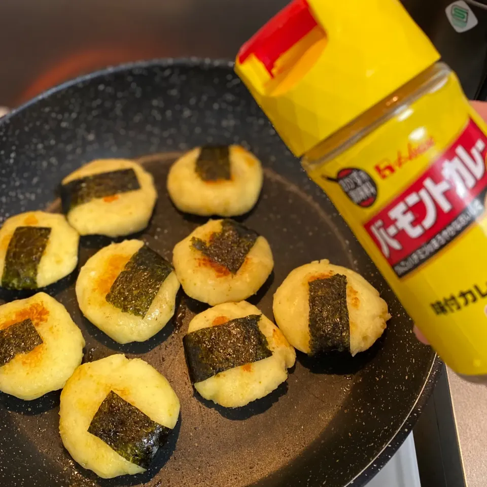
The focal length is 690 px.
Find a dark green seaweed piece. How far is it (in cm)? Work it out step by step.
Location: (224, 347)
Endpoints: (186, 360), (263, 334)
Span in pixels = √((263 − 186)² + (360 − 334)²) = 81 px
Real span ≈ 3.8 cm
Distance from the camera = focal length × real span / span in pixels = 690 × 3.8 / 81 = 32.4 cm
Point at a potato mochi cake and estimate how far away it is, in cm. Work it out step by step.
Location: (116, 415)
Endpoints: (83, 467), (147, 363)
Span in pixels = √((147 − 83)² + (467 − 363)²) = 122 px
Real span ≈ 5.5 cm
Distance from the camera = focal length × real span / span in pixels = 690 × 5.5 / 122 = 31.1 cm
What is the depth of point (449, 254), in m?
0.243
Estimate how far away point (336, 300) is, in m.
0.328
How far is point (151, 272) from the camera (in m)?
0.341
